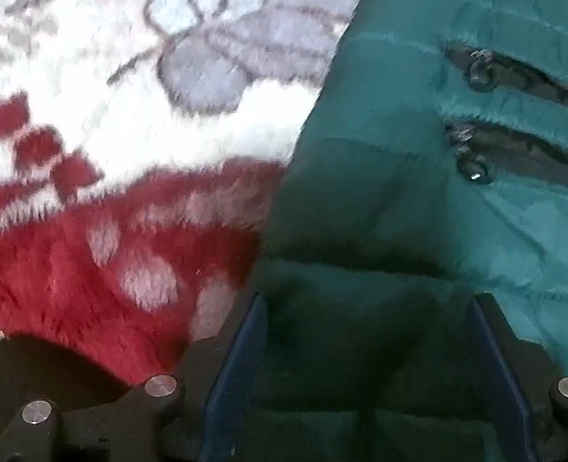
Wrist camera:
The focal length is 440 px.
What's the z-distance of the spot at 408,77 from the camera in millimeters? 150
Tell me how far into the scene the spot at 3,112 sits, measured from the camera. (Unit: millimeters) 181
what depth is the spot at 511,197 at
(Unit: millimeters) 134
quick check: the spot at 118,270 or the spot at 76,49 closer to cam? spot at 118,270
